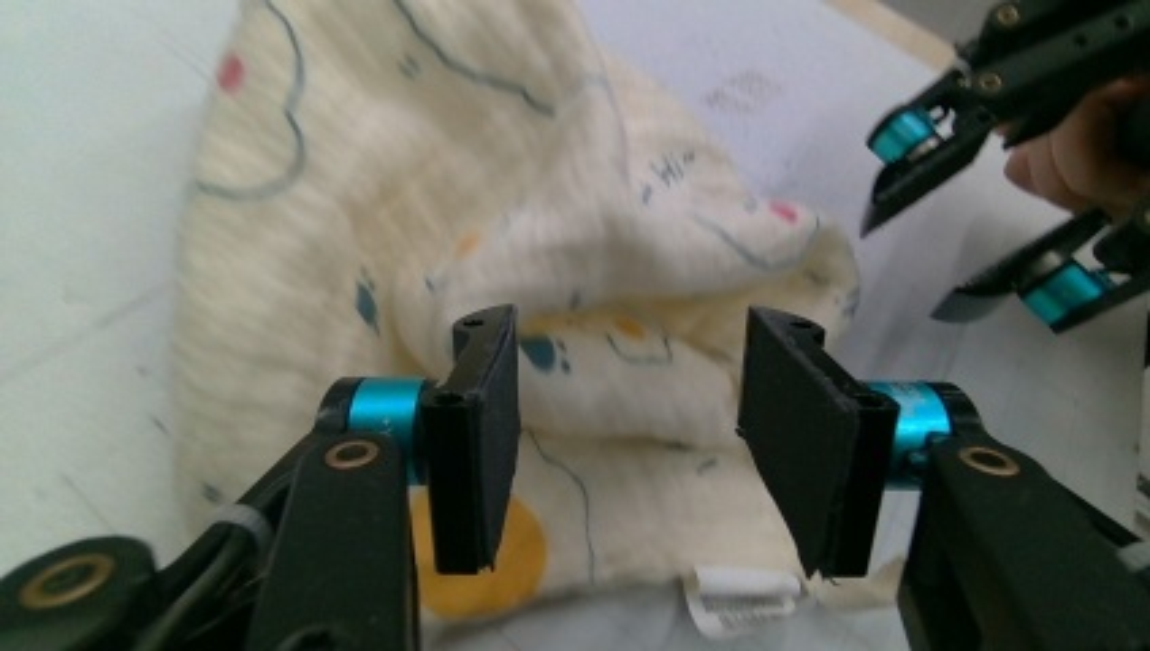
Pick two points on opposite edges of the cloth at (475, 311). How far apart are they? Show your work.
Physical size: about 17.4 cm
Edge pixels: (174, 311), (853, 311)
Apparent size = 853 - 174 = 679 px
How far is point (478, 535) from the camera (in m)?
0.075
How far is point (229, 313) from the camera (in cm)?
11.4
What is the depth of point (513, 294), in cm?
12.3
